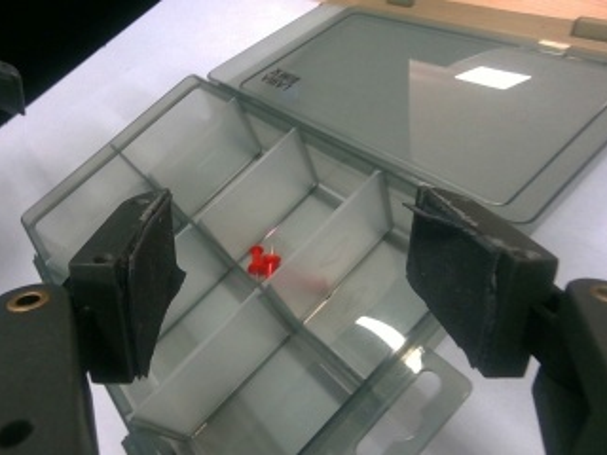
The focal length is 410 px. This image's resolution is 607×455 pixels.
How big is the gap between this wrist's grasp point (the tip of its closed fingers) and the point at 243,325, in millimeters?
51

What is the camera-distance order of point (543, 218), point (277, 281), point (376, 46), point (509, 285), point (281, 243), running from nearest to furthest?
point (509, 285)
point (277, 281)
point (543, 218)
point (281, 243)
point (376, 46)

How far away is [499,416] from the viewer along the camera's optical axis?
0.473 feet

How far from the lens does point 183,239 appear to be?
0.568 feet

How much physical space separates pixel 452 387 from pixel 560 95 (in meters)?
0.16

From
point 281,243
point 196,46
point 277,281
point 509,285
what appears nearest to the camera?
point 509,285

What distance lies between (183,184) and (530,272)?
0.18 metres

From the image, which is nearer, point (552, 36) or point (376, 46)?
point (552, 36)

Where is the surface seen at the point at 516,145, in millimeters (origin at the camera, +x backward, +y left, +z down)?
(-201, -98, -38)

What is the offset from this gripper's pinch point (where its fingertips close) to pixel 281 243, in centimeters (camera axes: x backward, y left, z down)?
(-9.3, 0.9, 0.2)

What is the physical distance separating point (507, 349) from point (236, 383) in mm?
120

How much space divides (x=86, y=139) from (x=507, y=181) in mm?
298

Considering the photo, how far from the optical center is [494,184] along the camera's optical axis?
193 mm

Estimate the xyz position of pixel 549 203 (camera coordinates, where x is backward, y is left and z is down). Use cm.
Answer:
(-18.2, -10.2, -1.0)

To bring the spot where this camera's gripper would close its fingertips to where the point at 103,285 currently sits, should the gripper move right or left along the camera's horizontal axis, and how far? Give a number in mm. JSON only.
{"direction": "left", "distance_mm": 31}

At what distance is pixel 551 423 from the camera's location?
6.4 cm

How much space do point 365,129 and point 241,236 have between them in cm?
9.4

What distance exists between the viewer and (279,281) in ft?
0.49

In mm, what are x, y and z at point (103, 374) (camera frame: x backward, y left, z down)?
(-70, 36, 26)

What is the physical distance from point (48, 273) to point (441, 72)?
238 mm

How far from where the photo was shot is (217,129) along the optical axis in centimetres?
21.7

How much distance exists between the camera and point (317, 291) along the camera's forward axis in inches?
6.86

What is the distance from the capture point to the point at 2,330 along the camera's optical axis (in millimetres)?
58

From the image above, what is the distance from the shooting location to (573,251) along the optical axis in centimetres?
16.9

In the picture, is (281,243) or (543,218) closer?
(543,218)

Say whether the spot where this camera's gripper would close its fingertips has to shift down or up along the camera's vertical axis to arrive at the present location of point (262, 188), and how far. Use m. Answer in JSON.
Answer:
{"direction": "up", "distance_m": 0.025}

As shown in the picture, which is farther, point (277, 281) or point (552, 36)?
point (552, 36)
